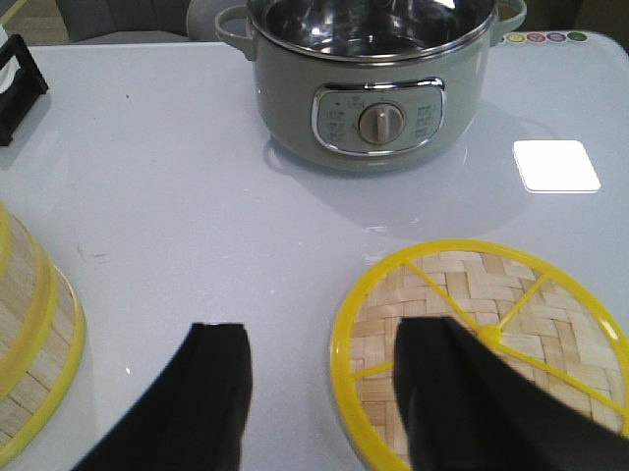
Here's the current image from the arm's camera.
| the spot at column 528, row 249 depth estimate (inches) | 17.5 |
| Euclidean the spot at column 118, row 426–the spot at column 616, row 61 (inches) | 29.7 |
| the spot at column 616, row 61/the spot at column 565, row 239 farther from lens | spot at column 616, row 61 |
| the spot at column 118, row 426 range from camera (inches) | 2.9 |
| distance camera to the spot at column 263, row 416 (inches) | 13.9 |
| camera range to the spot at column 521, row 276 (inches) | 15.4 |
